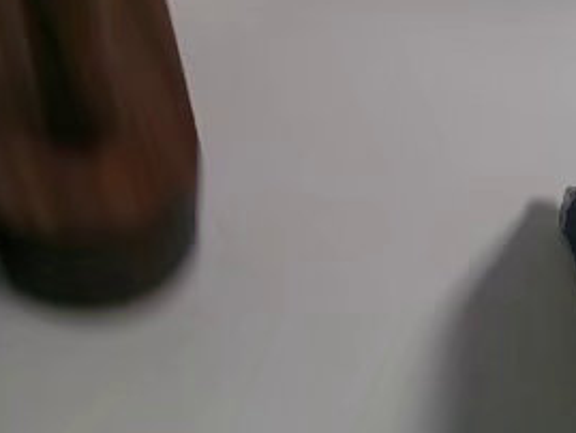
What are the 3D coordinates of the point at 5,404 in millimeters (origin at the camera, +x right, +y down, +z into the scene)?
(-32, 22, 96)

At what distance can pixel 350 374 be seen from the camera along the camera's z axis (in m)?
0.104

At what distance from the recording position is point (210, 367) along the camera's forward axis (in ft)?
0.335

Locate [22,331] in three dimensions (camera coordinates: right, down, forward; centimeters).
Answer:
(-3.2, 1.4, 10.0)

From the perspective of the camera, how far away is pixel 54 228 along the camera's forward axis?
0.293 feet

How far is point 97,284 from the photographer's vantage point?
0.098m

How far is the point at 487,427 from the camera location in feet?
0.337

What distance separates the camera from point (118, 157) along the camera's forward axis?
93 millimetres

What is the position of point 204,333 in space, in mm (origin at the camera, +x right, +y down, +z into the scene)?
(-10, 14, 104)

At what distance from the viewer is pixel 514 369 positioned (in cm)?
10.7

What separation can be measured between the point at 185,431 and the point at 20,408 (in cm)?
1.9

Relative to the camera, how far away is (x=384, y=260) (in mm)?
113

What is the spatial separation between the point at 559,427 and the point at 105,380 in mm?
53

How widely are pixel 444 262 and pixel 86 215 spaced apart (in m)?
0.049

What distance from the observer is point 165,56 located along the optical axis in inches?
4.11
